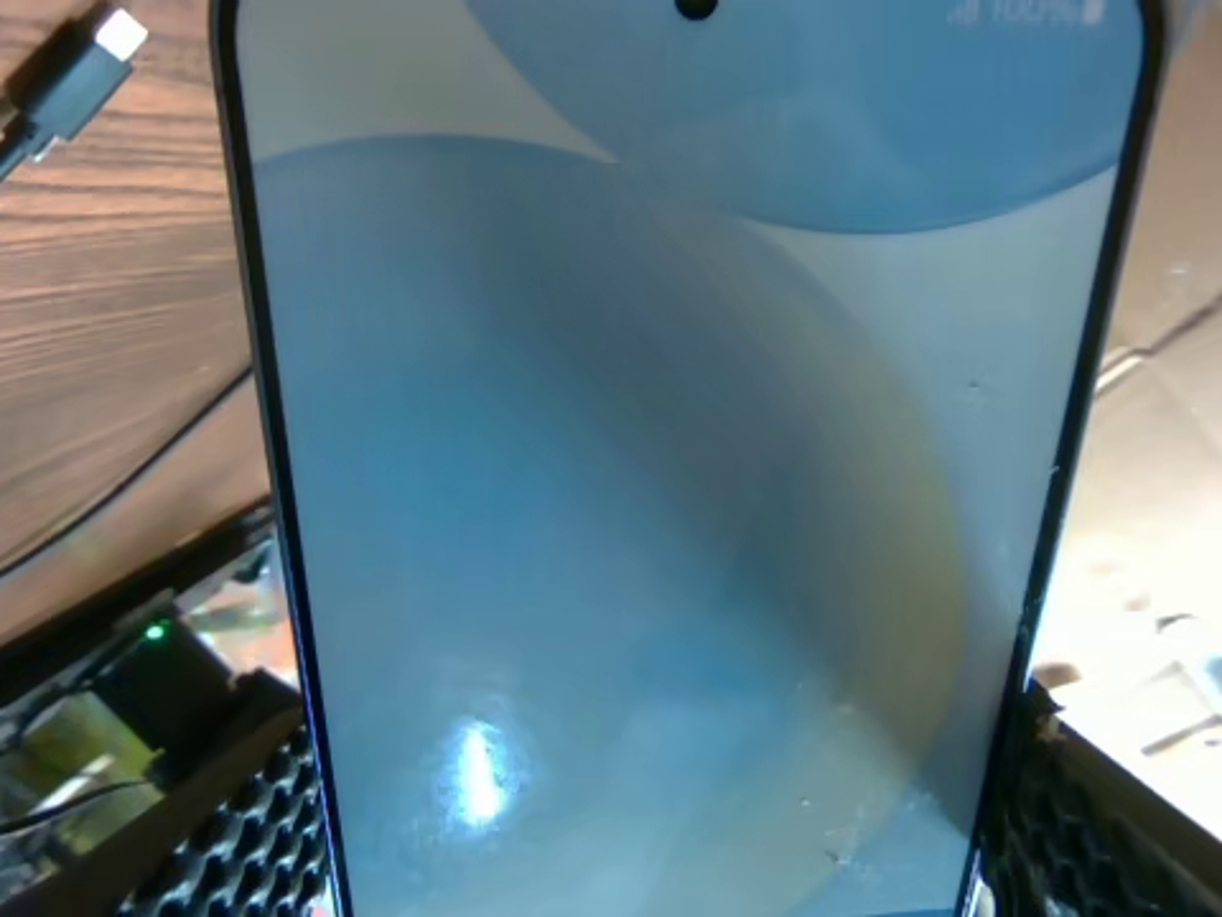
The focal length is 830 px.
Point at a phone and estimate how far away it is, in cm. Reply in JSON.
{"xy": [681, 245], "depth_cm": 7.3}
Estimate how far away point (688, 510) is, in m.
0.081
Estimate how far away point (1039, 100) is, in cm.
6.8
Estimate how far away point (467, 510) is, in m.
0.080
